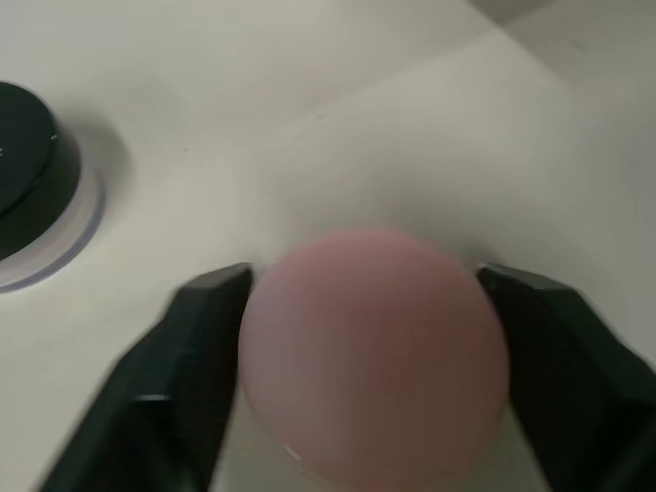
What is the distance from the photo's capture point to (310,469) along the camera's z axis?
65 millimetres

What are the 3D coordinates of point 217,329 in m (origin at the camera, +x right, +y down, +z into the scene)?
(-0.020, 0.016, 0.075)

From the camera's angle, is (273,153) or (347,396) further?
(273,153)

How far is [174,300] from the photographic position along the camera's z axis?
74mm

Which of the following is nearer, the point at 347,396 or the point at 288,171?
the point at 347,396

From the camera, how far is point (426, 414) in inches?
2.67

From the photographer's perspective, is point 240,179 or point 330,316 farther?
point 240,179

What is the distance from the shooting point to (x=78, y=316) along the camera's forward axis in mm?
99

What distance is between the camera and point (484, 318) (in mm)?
78

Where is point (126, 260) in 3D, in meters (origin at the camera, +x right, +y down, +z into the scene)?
(-0.052, 0.005, 0.106)

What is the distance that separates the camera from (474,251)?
105 millimetres

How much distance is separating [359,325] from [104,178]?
90 millimetres

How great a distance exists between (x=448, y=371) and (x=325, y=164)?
0.228 ft

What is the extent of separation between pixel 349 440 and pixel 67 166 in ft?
0.319

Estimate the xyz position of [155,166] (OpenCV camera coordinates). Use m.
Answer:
(-0.051, -0.023, 0.120)

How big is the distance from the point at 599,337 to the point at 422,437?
0.032 meters

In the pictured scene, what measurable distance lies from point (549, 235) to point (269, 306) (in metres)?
0.078

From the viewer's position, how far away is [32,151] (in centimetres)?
9.7

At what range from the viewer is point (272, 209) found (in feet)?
0.368

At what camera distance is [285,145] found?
0.400ft
